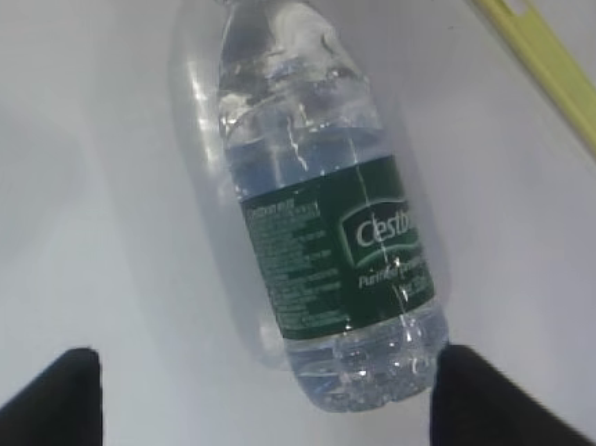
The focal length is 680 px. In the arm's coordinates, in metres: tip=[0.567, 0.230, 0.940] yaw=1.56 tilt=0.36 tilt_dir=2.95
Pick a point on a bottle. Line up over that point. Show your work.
Bottle: pixel (359, 317)
Going straight down, the gripper lands at: (234, 287)
Gap right in the image ≈ 0.041 m
Gap up in the image ≈ -0.004 m
Image right, in the arm's axes = (cos(yaw), sin(yaw)) = (cos(1.56), sin(1.56)) = (0.011, 1.000)
Image up, in the arm's axes = (-sin(yaw), cos(yaw)) = (-1.000, 0.011)
Move = gap right × image right + gap up × image up = 0.041 × (0.011, 1.000) + (-0.004) × (-1.000, 0.011) = (0.004, 0.041) m
New position = tip + move = (0.567, 0.230) + (0.004, 0.041) = (0.571, 0.271) m
Length of the move = √(0.004² + 0.041²) = 0.041 m
Lined up to begin with (within 0.02 m)? 0.041 ≥ 0.02, so no
